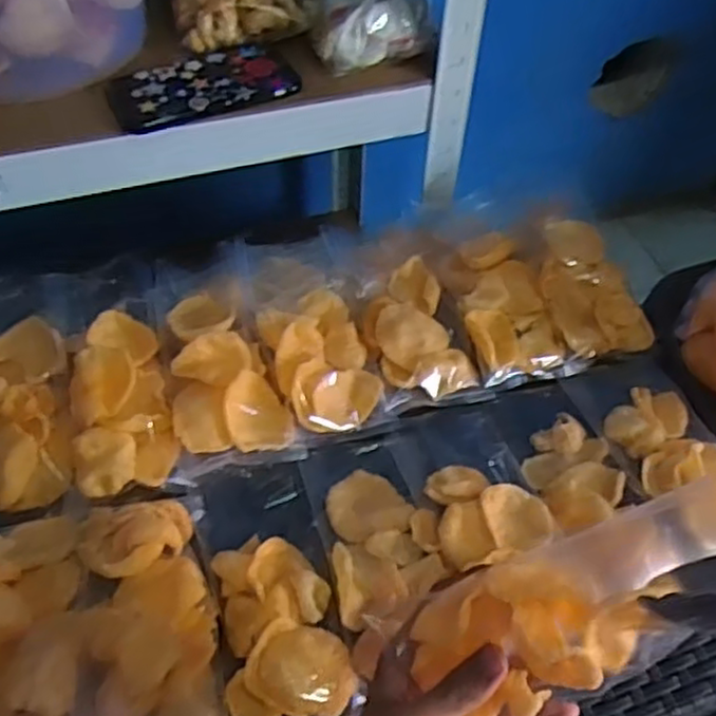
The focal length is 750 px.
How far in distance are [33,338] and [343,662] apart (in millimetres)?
333

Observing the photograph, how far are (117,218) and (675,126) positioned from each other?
3.206ft

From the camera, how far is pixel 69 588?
49.0 centimetres

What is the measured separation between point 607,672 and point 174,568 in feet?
0.876

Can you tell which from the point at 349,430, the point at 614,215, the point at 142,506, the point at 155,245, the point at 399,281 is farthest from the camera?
the point at 614,215

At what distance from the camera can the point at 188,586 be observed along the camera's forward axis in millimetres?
477

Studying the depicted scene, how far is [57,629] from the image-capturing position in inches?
18.41

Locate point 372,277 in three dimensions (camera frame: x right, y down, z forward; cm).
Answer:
(1.2, -6.9, 64.3)

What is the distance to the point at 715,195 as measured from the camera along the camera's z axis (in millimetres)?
1367

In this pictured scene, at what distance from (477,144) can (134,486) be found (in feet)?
3.610

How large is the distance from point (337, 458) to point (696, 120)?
1084 mm

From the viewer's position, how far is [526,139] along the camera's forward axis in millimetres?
1419

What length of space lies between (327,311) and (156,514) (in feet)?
0.692

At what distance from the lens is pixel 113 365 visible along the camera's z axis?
55.9 centimetres

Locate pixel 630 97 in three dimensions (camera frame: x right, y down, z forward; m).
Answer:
(0.430, -0.410, 1.187)

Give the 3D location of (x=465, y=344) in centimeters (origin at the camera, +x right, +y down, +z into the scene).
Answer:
(8.9, -1.1, 62.4)

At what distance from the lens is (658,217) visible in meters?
1.438

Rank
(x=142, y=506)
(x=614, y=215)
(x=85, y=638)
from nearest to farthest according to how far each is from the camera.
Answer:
(x=85, y=638) → (x=142, y=506) → (x=614, y=215)

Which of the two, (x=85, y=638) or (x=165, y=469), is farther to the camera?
(x=165, y=469)

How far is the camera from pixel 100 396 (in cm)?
55.3

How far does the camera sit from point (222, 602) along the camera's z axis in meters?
0.503

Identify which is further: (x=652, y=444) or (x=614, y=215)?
(x=614, y=215)

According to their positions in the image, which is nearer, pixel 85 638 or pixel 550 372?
pixel 85 638
